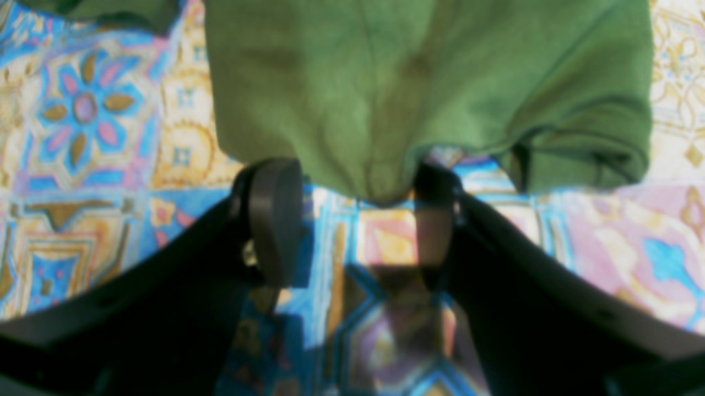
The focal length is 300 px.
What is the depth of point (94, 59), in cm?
15.8
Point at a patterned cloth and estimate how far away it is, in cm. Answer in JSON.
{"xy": [118, 169], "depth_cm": 14.1}
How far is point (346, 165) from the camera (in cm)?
12.0
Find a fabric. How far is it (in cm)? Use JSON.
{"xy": [361, 81], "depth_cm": 12.6}
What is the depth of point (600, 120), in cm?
9.8
